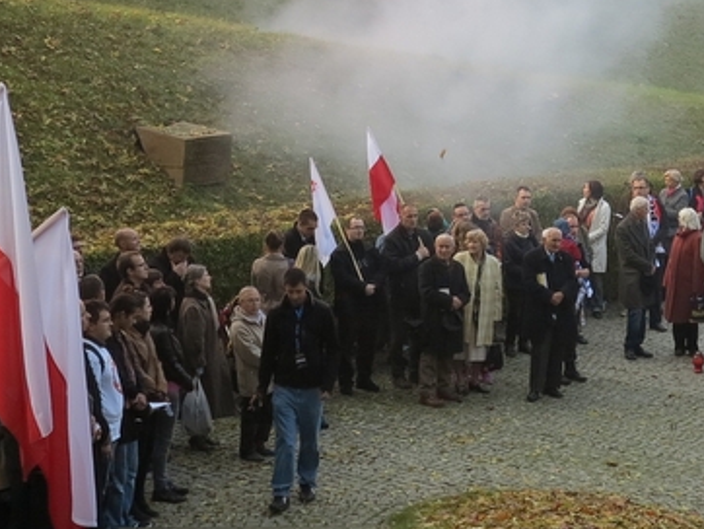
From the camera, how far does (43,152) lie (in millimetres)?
21512

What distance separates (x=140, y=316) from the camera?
1118 centimetres

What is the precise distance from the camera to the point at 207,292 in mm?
13559

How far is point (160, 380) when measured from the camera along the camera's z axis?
456 inches

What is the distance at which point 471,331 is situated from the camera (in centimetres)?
1662

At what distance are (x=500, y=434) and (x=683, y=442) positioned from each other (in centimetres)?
168

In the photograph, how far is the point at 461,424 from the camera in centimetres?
1549

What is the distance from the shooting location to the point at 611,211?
22.4m

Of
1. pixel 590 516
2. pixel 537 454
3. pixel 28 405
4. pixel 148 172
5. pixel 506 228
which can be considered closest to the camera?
pixel 28 405

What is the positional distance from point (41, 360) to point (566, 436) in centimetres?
879

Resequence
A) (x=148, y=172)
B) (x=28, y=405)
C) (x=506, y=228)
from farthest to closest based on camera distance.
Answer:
(x=148, y=172) > (x=506, y=228) > (x=28, y=405)

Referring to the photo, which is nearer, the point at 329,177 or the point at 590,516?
the point at 590,516

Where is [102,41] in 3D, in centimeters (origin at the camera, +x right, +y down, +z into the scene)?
(-403, -360, 2557)

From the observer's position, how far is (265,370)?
11.9m

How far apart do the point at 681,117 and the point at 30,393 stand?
2728cm

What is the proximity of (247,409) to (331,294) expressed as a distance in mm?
3252

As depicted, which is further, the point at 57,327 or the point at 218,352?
the point at 218,352

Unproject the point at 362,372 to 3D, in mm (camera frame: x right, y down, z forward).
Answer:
(105, 1113, 16661)

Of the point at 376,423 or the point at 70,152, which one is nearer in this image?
the point at 376,423

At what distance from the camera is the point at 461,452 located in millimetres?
14277

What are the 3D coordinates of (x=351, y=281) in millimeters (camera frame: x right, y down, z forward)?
(-14, 166, 16316)

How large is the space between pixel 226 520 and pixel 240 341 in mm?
2331

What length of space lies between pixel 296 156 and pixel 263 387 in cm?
1239
